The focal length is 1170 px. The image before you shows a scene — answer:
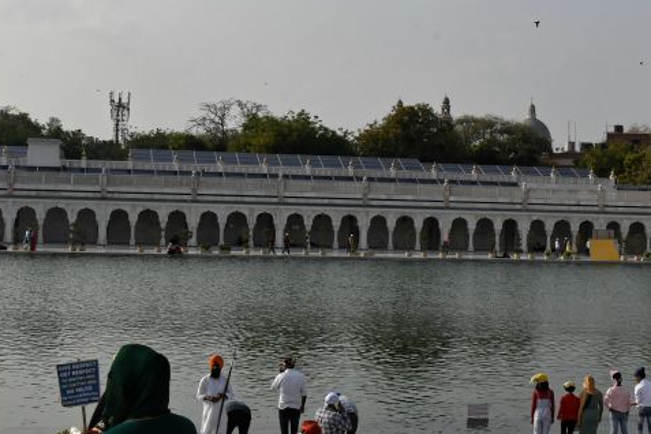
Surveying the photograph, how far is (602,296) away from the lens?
4373 centimetres

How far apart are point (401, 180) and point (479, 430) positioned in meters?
60.4

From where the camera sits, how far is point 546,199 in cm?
7696

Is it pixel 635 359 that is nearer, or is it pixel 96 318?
pixel 635 359

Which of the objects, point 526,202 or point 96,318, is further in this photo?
point 526,202

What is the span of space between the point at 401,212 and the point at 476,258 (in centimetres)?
1090

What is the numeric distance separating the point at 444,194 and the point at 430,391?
5440cm

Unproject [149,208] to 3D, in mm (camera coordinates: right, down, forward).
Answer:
(-10723, -550, 72150)

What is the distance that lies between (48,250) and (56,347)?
35.2 m

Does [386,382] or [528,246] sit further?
[528,246]

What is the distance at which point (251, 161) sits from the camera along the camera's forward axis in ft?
263

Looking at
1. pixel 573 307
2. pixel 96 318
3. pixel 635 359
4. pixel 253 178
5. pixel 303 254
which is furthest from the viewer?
pixel 253 178

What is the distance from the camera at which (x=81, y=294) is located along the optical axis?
126ft

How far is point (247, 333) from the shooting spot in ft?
96.4

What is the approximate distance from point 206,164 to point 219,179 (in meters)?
5.05

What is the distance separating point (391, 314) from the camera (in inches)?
1368

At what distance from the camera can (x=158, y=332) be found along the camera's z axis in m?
29.2

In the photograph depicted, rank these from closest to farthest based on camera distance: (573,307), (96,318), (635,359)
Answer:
(635,359) → (96,318) → (573,307)

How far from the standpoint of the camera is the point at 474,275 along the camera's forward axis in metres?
53.4

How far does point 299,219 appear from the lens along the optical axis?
76153mm

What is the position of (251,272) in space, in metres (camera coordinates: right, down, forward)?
(-3.17, 2.39, 50.86)

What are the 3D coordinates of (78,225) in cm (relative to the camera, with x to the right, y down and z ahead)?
(-1541, 55, 7416)

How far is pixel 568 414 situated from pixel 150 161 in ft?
211
